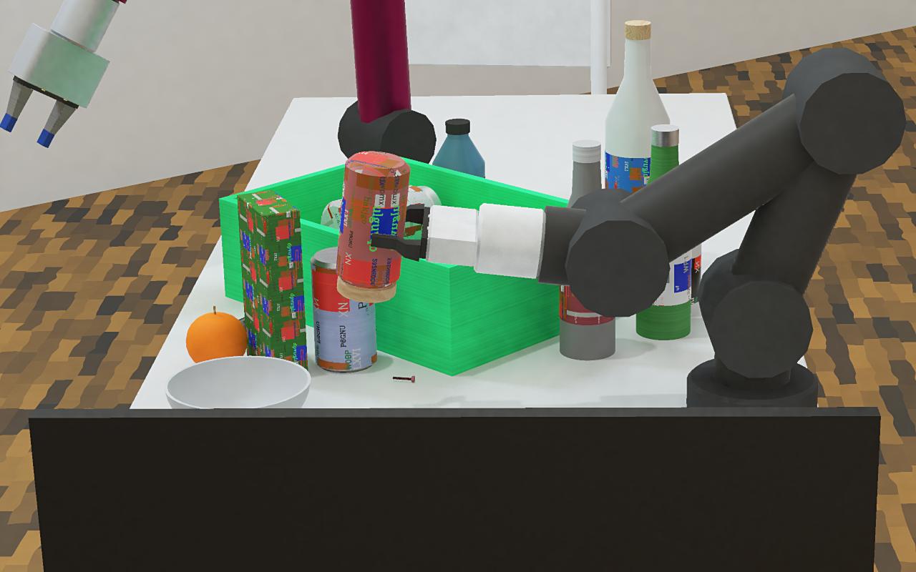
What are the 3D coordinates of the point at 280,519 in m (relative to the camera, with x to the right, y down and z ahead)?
(-0.153, 0.201, 1.764)

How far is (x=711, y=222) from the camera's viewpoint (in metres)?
1.946

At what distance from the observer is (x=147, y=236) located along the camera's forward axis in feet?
15.230

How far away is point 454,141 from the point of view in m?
2.476

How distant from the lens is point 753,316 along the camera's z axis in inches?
77.15

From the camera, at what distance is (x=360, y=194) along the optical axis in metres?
1.942

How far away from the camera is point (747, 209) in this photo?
1.951m

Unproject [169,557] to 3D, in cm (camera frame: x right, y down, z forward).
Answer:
(-25.0, 23.6, 178.2)

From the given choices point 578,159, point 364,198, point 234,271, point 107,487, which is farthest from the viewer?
point 234,271

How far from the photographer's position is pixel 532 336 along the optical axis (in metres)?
2.229

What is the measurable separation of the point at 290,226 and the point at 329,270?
0.063m

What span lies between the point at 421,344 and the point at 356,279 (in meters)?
0.222

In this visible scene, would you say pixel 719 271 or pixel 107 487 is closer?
pixel 107 487

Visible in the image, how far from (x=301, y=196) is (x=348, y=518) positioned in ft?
2.476

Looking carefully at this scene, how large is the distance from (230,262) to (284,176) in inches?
20.31

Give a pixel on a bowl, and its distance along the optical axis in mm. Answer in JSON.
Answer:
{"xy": [239, 384], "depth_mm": 2084}

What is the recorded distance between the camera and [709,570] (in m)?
1.759

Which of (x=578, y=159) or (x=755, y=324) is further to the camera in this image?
(x=578, y=159)

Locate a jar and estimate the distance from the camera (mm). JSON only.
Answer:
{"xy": [367, 216], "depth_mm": 1947}
